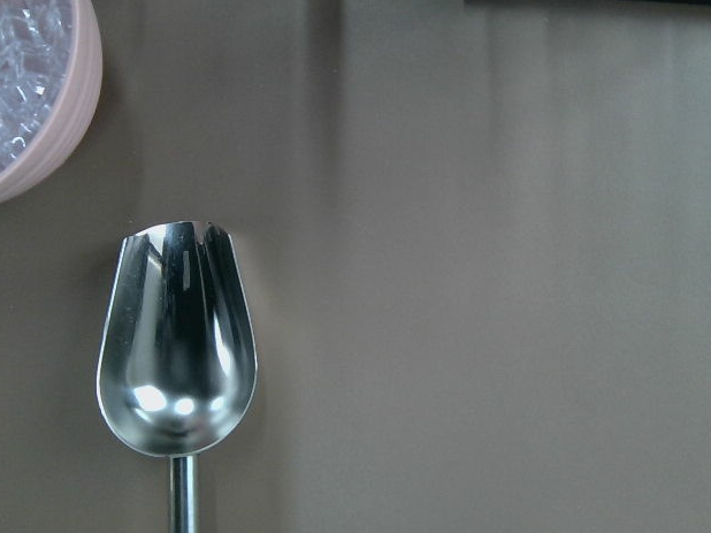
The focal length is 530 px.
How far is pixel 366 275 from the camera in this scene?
36.3 centimetres

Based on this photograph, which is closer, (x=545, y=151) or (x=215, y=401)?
(x=215, y=401)

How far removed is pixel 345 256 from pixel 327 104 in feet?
0.343

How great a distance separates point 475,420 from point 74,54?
0.323 metres

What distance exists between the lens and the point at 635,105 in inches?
14.34

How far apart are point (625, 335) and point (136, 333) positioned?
0.324 meters

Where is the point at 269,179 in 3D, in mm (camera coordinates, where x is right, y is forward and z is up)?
(-58, 363, 60)

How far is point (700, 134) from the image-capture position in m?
0.364

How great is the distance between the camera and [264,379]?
0.364 meters

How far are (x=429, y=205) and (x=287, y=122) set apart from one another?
0.113m

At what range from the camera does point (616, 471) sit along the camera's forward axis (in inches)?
14.30

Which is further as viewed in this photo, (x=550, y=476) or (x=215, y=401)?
(x=550, y=476)

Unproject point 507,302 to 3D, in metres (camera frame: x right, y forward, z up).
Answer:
(0.104, 0.364, -0.024)

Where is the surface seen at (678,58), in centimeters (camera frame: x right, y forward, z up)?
(22.3, 36.4, 14.4)

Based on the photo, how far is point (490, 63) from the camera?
0.364 meters

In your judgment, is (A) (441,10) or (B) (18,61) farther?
(A) (441,10)

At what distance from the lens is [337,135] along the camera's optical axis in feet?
1.193

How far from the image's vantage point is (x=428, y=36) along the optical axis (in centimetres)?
36.4

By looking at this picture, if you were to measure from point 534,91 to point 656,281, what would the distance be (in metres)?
0.155

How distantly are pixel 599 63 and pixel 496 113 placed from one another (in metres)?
0.079

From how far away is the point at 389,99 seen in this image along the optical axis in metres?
0.364
